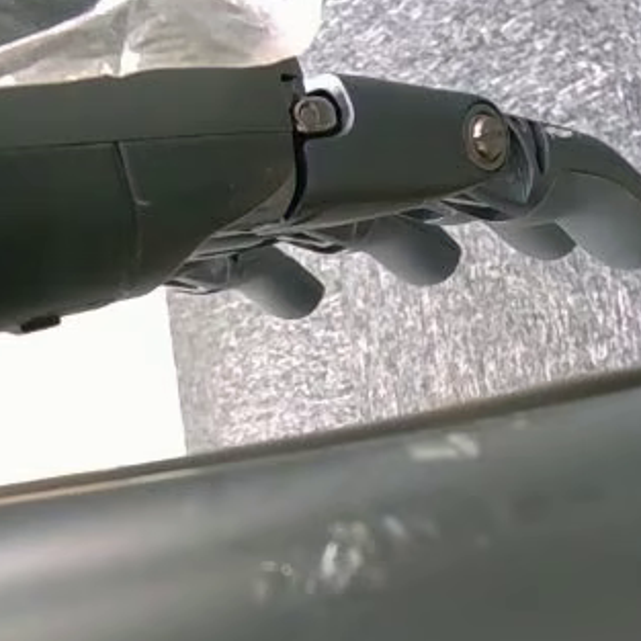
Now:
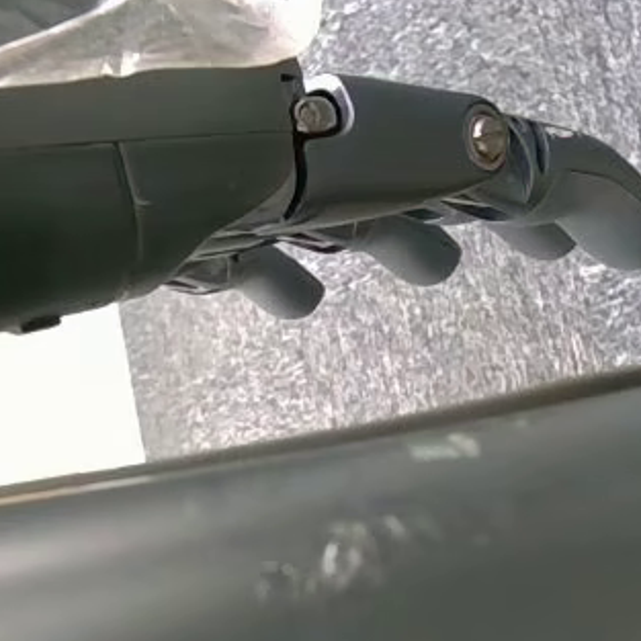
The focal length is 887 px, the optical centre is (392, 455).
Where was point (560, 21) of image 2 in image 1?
out of view
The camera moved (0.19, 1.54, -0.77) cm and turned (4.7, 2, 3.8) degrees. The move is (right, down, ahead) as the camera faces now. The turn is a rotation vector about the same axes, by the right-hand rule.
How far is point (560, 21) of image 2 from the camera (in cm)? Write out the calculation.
Match in image 1: out of view, so can't triangulate
Depth: about 80.8 cm
